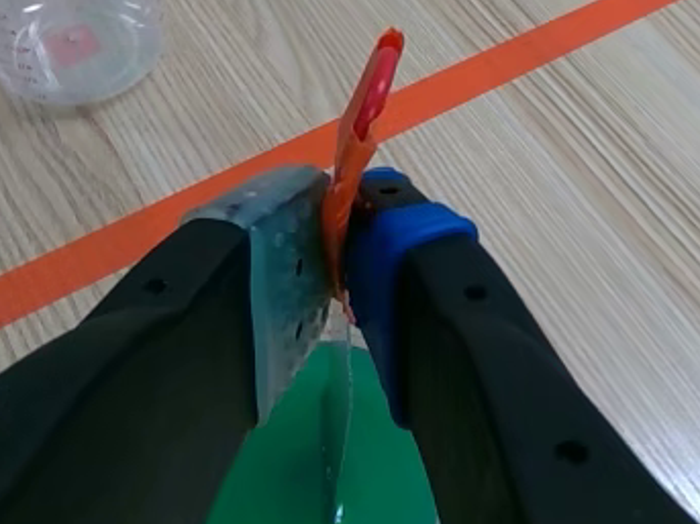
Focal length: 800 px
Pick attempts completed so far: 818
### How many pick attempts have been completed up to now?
818 pick attempts

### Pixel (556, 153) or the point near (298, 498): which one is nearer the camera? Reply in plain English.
The closer one is the point near (298, 498).

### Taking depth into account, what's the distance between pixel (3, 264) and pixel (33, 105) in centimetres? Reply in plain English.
It's about 7.4 cm.

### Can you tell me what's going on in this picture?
A black two-fingered gripper pinches a thin orange-red item above a green object, on a wood-grain surface with an orange stripe and a clear container nearby.

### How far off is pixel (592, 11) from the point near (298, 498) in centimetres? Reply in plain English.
It comes to 26.0 cm.

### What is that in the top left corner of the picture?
A clear container

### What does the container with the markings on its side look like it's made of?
It looks like clear plastic.

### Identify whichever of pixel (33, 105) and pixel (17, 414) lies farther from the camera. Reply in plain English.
I'd go with pixel (33, 105).

